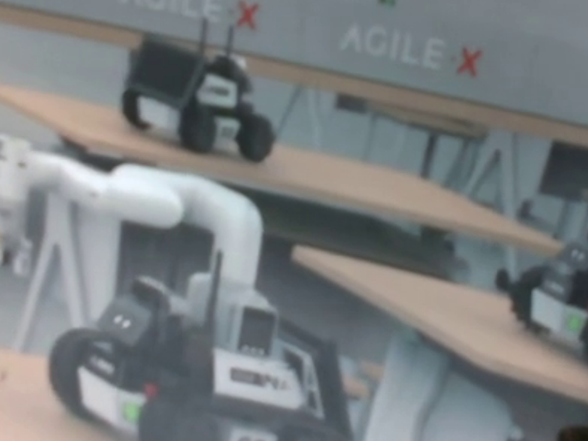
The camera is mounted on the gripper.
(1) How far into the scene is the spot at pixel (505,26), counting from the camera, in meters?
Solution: 0.141 meters
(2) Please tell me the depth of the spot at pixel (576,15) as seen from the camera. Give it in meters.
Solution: 0.137 meters
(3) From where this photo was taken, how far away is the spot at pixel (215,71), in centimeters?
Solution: 15.6 centimeters
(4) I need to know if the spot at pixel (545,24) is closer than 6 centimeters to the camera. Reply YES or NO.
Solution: NO
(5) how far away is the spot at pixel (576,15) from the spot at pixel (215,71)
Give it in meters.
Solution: 0.060 meters
